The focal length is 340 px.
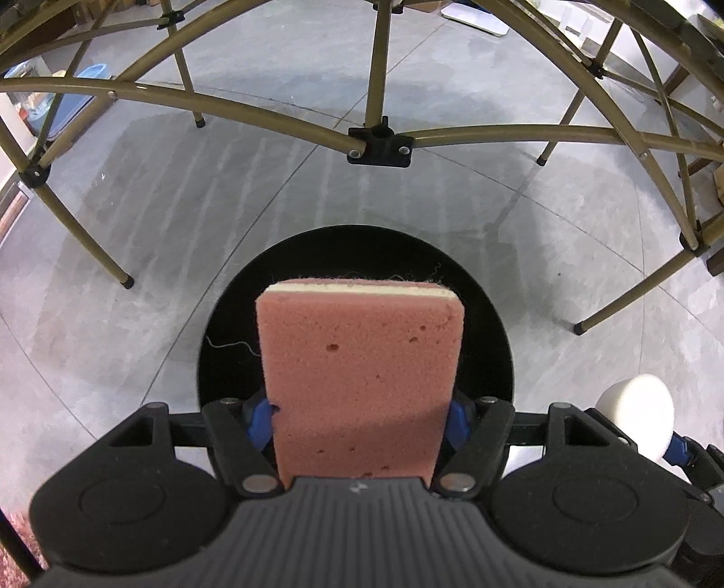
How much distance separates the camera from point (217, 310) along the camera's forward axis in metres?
0.217

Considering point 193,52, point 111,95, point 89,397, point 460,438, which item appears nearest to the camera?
point 460,438

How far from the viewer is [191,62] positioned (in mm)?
794

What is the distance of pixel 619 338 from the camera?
20.99 inches

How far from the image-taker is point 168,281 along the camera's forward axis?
0.513m

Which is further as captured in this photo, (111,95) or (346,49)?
(346,49)

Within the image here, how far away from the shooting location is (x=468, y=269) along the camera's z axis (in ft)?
1.833

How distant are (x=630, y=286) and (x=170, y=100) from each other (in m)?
0.847

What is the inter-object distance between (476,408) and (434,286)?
0.149 feet

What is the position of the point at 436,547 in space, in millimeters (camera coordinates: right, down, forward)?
(12, 39, 43)

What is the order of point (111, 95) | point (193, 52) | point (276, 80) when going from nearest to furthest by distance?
1. point (111, 95)
2. point (276, 80)
3. point (193, 52)

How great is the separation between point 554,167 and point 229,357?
826 mm

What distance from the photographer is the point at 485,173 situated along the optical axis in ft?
2.141

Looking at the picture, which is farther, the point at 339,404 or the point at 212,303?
the point at 212,303

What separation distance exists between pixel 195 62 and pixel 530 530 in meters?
1.252

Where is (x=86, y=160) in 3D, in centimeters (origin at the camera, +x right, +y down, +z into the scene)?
(-73.8, -38.1, 62.1)

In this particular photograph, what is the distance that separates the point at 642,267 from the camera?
60.7 cm

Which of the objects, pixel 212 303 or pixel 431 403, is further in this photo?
pixel 212 303

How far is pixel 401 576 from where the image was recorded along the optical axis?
1.45 inches

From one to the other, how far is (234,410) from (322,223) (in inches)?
19.69

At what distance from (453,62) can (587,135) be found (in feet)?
3.050

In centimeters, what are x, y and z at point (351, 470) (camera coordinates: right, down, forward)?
(-0.4, 6.9, 12.7)

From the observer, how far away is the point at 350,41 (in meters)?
0.858
